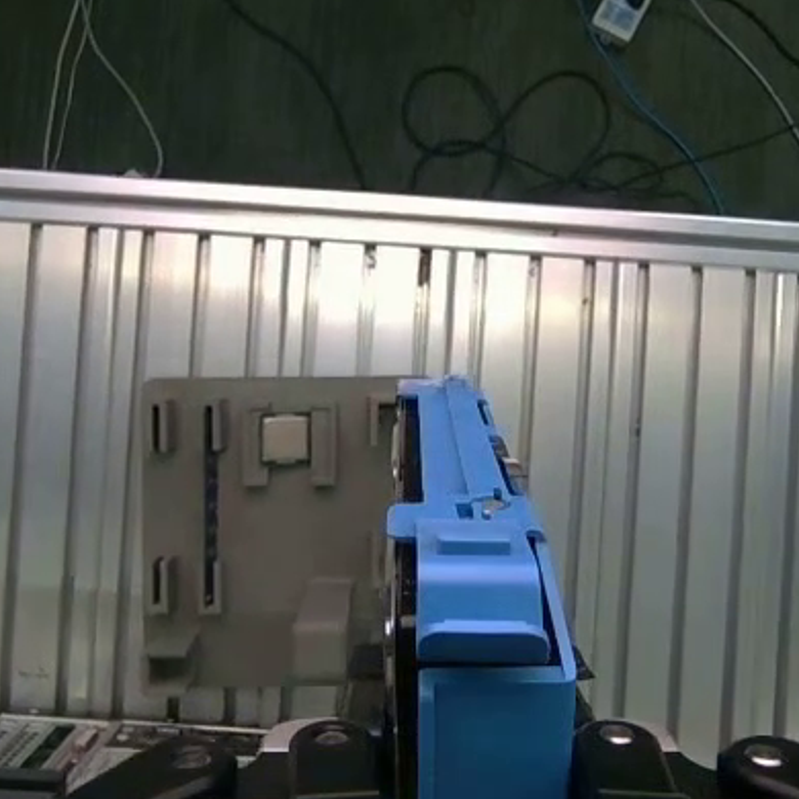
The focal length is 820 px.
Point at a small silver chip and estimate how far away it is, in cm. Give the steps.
Location: (283, 437)
Opposite edges: (285, 414), (285, 466)
Size in pixels = 466 - 414 = 52 px
Actual size: about 3.5 cm
Depth = focal length * actual size / size in pixels = 820 * 3.5 / 52 = 55.2 cm
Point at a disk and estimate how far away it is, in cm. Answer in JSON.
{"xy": [464, 543], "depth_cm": 11.6}
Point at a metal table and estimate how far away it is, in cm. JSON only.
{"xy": [740, 480], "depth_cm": 59.4}
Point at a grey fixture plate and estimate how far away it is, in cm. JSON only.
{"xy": [271, 523], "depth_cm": 57.0}
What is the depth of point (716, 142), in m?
1.462
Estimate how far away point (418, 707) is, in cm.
10.8
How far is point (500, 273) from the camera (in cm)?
59.2
